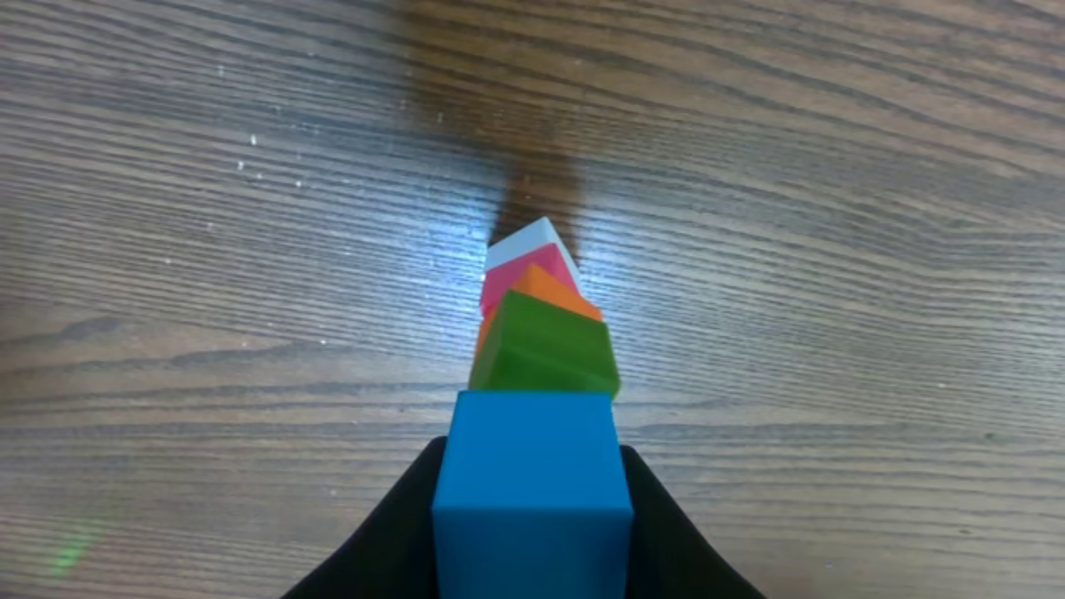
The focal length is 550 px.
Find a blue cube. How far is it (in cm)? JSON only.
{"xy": [530, 504], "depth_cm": 7.6}
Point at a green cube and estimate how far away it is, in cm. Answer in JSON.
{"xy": [544, 351], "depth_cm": 11.2}
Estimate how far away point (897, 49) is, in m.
0.176
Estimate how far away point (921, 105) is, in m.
0.184
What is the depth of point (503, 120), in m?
0.186
